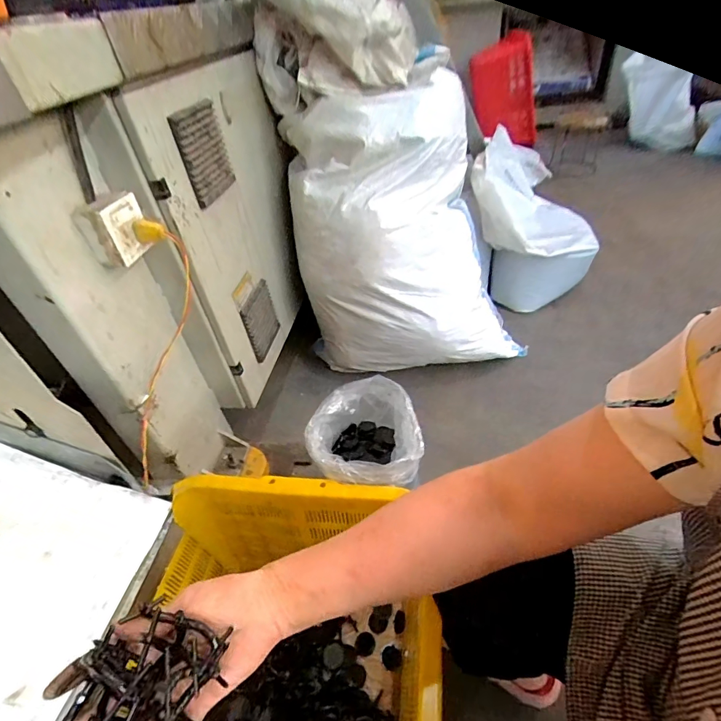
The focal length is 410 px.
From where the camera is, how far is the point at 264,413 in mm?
1102

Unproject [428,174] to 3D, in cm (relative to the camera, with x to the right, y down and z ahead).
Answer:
(15.5, -42.5, 93.8)

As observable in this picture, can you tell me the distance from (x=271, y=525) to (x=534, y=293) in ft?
3.427

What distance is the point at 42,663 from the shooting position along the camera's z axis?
50.3 cm

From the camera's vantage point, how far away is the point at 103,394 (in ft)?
2.219

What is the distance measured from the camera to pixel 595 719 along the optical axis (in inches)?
13.63

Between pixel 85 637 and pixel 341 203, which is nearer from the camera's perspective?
pixel 85 637

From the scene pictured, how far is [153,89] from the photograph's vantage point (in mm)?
622

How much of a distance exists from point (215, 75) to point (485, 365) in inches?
35.92

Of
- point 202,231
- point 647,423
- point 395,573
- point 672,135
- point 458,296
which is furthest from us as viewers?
point 672,135

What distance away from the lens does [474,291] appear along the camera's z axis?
1.090 meters

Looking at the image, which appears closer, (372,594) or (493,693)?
(372,594)

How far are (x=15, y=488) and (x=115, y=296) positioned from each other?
0.311 meters

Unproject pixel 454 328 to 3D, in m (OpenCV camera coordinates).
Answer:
(0.237, -0.079, 1.029)

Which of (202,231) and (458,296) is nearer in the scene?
(202,231)

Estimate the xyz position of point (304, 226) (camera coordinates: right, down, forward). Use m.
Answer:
(-0.138, -0.329, 1.010)

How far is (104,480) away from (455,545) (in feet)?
1.918

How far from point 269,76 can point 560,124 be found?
1704mm

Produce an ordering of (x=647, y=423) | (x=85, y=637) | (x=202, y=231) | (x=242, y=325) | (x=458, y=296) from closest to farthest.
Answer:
1. (x=647, y=423)
2. (x=85, y=637)
3. (x=202, y=231)
4. (x=242, y=325)
5. (x=458, y=296)

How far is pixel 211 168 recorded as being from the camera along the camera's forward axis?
2.444 feet

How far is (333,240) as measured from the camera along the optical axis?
3.102 feet

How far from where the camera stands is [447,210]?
100.2 centimetres

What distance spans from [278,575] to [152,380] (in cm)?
49.8
